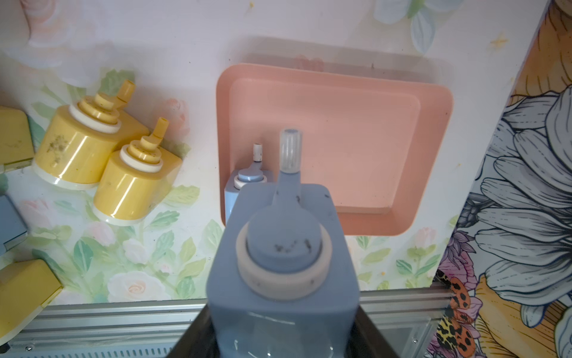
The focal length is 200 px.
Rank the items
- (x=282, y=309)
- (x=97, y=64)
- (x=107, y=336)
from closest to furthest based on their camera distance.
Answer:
(x=282, y=309) → (x=97, y=64) → (x=107, y=336)

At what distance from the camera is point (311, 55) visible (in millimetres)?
236

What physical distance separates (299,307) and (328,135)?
0.236 m

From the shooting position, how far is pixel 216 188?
0.923ft

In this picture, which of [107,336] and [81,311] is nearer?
[81,311]

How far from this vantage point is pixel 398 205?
12.04 inches

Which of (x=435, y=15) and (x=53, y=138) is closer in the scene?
(x=53, y=138)

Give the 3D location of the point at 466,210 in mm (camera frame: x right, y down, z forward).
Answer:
(363, 44, 391)

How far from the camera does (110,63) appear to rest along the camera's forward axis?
0.717 feet

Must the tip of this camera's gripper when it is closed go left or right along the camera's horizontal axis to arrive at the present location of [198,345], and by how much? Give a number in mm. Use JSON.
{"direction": "left", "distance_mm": 28}

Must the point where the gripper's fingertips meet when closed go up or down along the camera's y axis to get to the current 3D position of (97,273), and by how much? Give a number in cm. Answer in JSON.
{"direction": "down", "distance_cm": 7.4}

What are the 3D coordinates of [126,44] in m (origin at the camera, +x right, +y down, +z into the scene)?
(-0.165, -0.141, 0.214)

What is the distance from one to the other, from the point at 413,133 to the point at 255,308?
311mm

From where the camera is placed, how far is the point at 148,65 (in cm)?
22.3

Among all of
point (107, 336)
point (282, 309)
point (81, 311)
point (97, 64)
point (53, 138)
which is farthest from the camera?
point (107, 336)

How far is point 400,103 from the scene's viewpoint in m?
0.265

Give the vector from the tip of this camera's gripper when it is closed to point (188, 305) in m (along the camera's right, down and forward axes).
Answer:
(-0.163, 0.144, 0.256)

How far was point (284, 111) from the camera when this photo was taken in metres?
0.253

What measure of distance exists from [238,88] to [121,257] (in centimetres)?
29.0

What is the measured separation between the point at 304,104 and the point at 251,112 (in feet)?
0.218

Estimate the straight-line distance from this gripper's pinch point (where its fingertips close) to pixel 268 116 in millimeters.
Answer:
206

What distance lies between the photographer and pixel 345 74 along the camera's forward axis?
24.7cm

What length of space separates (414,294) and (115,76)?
0.583 metres

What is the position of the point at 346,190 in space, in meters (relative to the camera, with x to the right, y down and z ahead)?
(0.098, 0.006, 0.301)

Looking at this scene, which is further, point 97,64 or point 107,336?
point 107,336

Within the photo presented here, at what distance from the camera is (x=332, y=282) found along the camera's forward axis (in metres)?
0.068

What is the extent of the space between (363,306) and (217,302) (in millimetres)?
429
